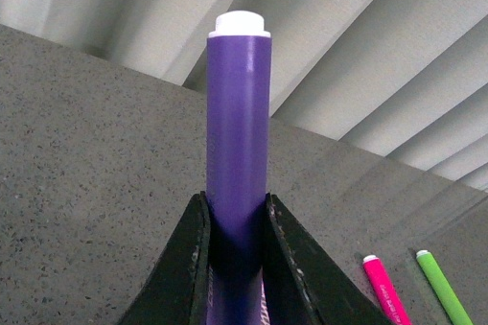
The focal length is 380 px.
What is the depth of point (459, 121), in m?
0.547
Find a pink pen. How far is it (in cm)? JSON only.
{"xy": [389, 300], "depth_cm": 34.2}
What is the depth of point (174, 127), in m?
0.364
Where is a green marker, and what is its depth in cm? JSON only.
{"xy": [438, 281], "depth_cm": 40.4}
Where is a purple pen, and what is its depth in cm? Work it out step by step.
Location: (240, 41)
Edges: (207, 182), (266, 182)
Apparent span = 266 - 207 = 59 px
Actual span ≈ 1.4 cm
Distance = focal length * actual span / apparent span = 380 * 1.4 / 59 = 9.0 cm
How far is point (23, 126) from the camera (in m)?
0.277
